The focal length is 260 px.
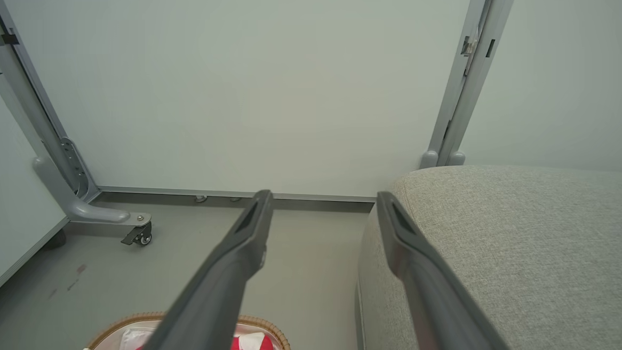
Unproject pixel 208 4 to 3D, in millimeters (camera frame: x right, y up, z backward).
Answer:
(-204, 338, -513)

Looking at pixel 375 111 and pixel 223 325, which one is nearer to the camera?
pixel 223 325

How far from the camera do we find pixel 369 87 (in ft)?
1.939

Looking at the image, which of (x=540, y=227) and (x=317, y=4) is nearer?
(x=540, y=227)

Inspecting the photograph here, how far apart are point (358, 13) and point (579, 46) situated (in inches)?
18.71

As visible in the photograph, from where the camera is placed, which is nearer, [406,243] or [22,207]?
[406,243]

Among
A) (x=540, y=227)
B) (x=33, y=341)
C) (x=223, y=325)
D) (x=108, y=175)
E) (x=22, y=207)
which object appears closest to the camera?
(x=223, y=325)

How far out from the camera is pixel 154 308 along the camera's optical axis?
55.6cm

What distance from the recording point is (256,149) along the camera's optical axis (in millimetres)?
689

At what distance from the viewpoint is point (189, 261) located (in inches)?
25.93

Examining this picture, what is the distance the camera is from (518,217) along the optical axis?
0.283 metres

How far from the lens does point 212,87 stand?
1.984ft

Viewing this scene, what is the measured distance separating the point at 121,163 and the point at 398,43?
779 mm

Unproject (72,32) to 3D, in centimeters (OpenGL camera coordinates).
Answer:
(-51.5, 30.9, -54.5)

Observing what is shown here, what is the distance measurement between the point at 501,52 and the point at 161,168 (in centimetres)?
88.3

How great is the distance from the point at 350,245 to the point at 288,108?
394 mm

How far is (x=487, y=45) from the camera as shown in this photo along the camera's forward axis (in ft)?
1.756

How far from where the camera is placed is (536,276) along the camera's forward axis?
223mm

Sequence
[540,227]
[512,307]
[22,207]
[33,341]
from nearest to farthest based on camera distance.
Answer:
[512,307], [540,227], [33,341], [22,207]

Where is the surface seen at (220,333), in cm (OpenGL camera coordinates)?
(-2.2, -3.9, -6.4)

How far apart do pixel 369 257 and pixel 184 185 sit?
597 millimetres

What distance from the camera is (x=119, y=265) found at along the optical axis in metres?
0.645

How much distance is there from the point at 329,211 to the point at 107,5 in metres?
0.727
